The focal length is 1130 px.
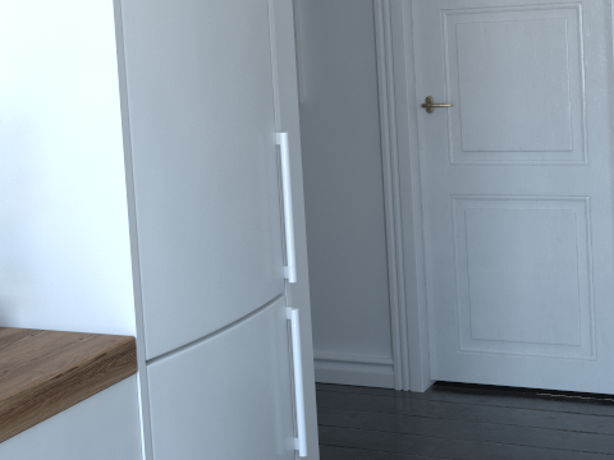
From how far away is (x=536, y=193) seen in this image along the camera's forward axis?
4.21 metres

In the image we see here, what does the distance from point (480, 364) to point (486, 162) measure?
0.80 m

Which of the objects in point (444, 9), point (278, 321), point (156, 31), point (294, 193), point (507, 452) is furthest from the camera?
point (444, 9)

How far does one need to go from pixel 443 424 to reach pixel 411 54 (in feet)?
4.56

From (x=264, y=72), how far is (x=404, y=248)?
1.89 metres

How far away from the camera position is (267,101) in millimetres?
2663

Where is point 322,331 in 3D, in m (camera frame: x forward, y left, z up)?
(4.68, -0.07, -0.41)

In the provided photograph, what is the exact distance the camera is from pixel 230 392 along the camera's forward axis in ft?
8.29

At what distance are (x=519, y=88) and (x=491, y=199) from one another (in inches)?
17.6

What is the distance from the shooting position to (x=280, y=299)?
2.75m

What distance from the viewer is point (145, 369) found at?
2.28 m

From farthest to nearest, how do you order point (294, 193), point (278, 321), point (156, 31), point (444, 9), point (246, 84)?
point (444, 9)
point (294, 193)
point (278, 321)
point (246, 84)
point (156, 31)

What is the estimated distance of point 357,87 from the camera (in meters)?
4.41

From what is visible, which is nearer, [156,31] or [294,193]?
[156,31]

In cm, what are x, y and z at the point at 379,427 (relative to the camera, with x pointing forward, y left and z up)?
(416, -26, -71)

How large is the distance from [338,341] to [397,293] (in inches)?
14.2

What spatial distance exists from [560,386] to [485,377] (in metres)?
0.30

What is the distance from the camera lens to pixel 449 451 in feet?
12.7

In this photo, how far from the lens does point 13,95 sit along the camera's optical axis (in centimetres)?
228

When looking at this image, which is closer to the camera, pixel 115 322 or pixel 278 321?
pixel 115 322

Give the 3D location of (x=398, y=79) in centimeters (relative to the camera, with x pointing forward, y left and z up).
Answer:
(429, -35, 58)

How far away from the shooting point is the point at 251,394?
8.55 feet

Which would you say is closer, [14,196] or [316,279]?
[14,196]
